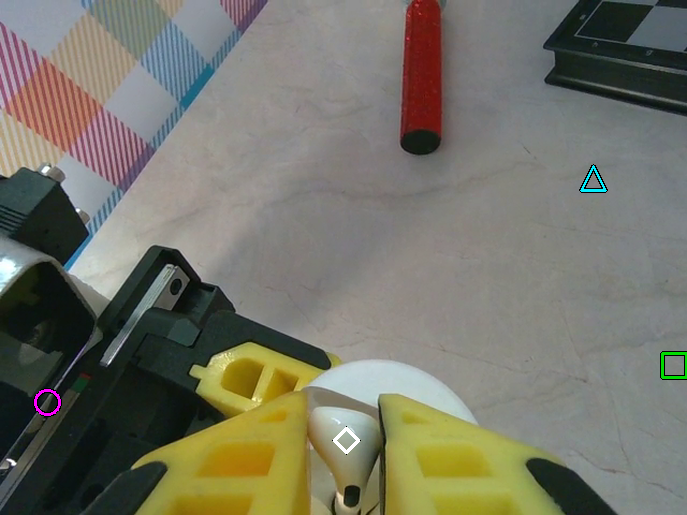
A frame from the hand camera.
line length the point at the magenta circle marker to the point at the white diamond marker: 8.7 cm
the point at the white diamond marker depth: 8.2 cm
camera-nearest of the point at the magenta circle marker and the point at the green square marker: the point at the magenta circle marker
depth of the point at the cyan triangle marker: 33.7 cm
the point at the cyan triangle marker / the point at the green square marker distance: 15.1 cm
